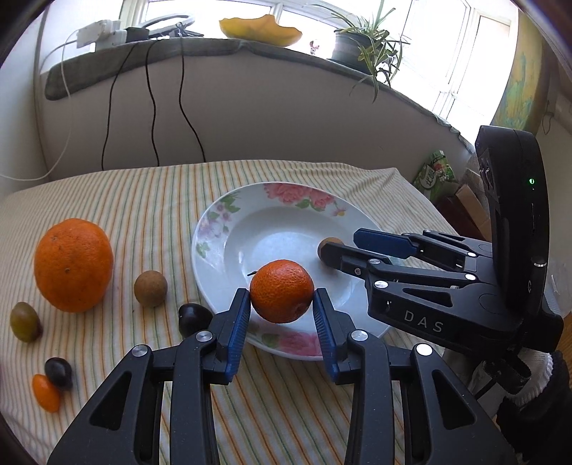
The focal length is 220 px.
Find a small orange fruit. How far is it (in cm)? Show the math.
Pixel: (281, 288)
Edges: (258, 314), (304, 268)
Apparent size = sqrt((304 - 258)^2 + (314 - 268)^2) = 65 px
Actual size: about 3.4 cm
Depth = focal length * actual size / apparent size = 220 * 3.4 / 65 = 11.5 cm
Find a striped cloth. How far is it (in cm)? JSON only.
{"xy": [281, 410], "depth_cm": 10.5}
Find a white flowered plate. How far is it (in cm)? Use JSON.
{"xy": [257, 225], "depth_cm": 20.1}
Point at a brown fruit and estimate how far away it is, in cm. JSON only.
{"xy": [149, 288], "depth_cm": 12.7}
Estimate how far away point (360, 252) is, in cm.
14.2
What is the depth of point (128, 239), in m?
0.17
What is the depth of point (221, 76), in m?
0.31
